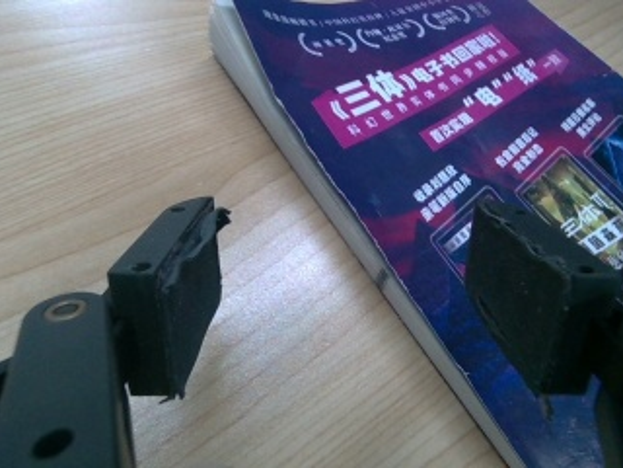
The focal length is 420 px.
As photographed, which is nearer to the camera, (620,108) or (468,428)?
(468,428)

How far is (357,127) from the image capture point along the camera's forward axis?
15.9cm

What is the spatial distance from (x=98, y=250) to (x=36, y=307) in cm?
6.8

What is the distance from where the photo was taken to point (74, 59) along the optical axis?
172 mm

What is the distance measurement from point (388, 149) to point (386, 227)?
0.036 meters

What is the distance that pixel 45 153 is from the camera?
0.485 feet

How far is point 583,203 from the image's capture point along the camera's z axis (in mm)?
165

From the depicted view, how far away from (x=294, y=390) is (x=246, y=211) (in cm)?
6.3

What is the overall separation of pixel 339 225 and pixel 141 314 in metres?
0.087

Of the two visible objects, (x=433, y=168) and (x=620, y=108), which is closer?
(x=433, y=168)

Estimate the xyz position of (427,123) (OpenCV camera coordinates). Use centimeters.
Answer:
(4.7, -4.5, 17.1)

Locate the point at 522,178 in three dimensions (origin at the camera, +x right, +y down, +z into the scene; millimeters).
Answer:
(84, -22, 166)

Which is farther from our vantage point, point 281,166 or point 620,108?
point 620,108

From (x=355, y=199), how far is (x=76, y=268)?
90 millimetres

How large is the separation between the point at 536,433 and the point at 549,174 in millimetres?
102

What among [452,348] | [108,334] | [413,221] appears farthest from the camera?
[413,221]

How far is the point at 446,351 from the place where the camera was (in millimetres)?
123

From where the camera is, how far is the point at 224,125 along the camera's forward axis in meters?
0.167

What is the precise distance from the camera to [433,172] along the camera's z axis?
158 millimetres

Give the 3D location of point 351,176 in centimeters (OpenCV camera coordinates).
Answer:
(1.4, -2.0, 14.5)

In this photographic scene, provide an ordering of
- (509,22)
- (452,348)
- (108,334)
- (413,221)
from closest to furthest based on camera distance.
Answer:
(108,334), (452,348), (413,221), (509,22)

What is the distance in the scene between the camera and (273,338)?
0.129m

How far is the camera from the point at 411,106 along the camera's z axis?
0.175 m
